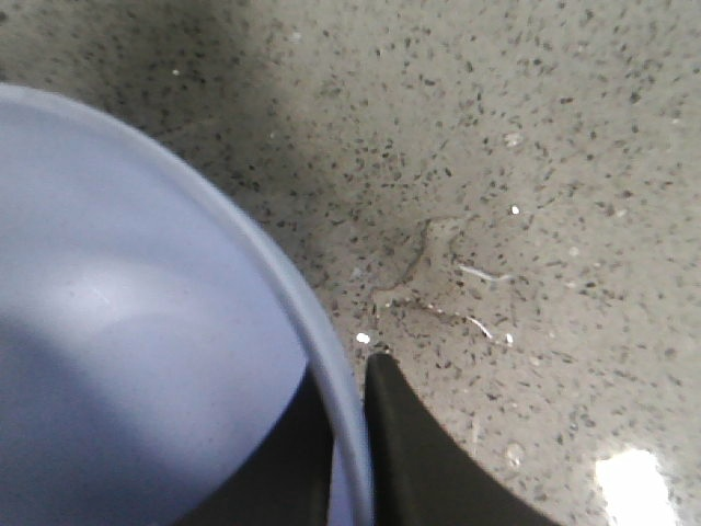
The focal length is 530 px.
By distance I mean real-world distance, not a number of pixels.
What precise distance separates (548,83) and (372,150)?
2.24 inches

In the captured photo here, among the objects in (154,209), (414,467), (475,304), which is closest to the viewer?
(414,467)

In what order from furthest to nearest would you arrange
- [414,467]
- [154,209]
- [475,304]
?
[475,304], [154,209], [414,467]

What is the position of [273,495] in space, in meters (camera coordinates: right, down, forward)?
(-0.010, 0.030, 0.067)

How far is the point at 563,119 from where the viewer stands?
0.537 ft

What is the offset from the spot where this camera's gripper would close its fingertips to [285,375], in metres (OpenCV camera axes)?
(-0.020, 0.003, 0.034)

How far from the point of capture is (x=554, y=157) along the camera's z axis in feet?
0.537

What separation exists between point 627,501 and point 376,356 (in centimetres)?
10.1

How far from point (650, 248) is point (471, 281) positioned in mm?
53

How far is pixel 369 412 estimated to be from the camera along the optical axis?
0.099m

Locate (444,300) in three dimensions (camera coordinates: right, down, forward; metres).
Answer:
(0.028, 0.015, 0.166)

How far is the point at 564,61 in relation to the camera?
16.4 centimetres

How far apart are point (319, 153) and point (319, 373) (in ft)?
0.286

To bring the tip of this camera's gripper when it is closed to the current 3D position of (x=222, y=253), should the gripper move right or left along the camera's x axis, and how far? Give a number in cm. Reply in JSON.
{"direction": "left", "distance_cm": 3.8}

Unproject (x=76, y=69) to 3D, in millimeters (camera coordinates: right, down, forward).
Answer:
(-94, -61, 182)

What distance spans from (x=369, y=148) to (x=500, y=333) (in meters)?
0.070

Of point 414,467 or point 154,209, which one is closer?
point 414,467

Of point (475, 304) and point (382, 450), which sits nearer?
point (382, 450)

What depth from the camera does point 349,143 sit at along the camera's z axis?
6.71 inches

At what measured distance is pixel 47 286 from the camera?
15.3 cm

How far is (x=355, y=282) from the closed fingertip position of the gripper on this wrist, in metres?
0.056

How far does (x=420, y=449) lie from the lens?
78 mm

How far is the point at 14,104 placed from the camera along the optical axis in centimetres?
11.4

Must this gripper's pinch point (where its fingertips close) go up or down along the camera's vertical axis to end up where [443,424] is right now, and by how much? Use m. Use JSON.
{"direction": "down", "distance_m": 0.021}

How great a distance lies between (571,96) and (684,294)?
0.067 meters

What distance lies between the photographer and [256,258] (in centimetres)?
14.9
